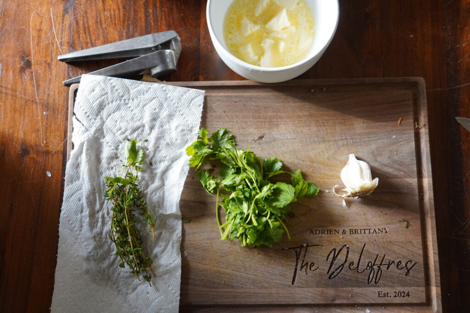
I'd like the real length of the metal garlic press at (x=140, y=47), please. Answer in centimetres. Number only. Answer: 15.4
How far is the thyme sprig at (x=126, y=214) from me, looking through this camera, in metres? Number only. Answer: 0.649
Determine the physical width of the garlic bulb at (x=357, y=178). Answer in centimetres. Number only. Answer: 5.1
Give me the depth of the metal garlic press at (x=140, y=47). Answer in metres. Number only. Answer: 0.701
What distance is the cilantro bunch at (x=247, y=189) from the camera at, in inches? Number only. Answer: 25.7
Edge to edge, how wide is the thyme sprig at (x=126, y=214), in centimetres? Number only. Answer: 4.7
